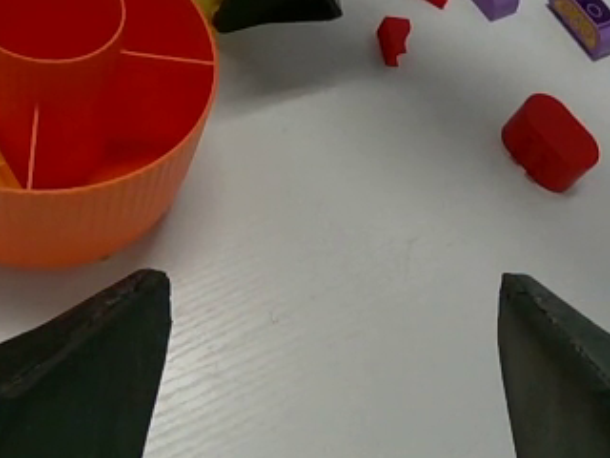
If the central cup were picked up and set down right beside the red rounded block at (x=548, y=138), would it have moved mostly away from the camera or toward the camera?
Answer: Away from the camera
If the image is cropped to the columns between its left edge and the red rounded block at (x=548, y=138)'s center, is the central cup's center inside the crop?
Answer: Yes
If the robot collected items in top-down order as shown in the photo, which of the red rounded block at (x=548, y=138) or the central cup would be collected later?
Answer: The red rounded block
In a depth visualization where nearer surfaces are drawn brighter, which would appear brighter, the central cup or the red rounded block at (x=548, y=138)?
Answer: The central cup
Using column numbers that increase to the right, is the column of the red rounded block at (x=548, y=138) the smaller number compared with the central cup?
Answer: No
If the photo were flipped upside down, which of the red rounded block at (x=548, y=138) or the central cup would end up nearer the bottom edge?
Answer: The central cup
